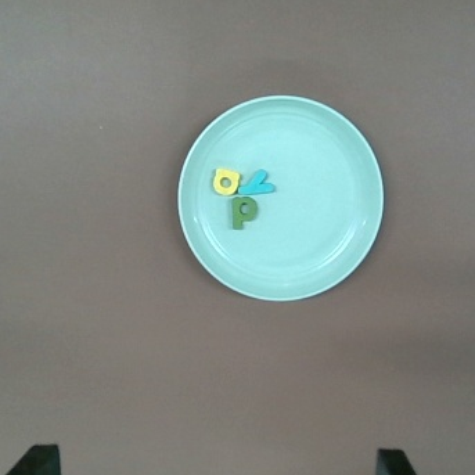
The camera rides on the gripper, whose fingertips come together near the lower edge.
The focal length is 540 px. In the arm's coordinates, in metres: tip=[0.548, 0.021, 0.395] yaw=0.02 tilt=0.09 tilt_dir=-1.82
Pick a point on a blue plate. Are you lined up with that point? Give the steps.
Blue plate: at (297, 243)
Spot straight below the gripper: (253, 246)
Offset right in the picture ≈ 0.045 m
Offset up in the picture ≈ 0.003 m
Picture right, in the arm's axes = (cos(yaw), sin(yaw)) = (cos(0.02), sin(0.02)) = (1.000, 0.020)
Picture up, in the arm's axes = (-sin(yaw), cos(yaw)) = (-0.020, 1.000)
Move = offset right * picture right + offset up * picture up = 0.045 * (1.000, 0.020) + 0.003 * (-0.020, 1.000) = (0.045, 0.004) m
Goal = tip + move = (0.548, 0.021) + (0.045, 0.004) = (0.593, 0.025) m
Length of the move = sqrt(0.045^2 + 0.004^2) = 0.045 m
Lined up (within 0.02 m)? 0.045 >= 0.02, so no
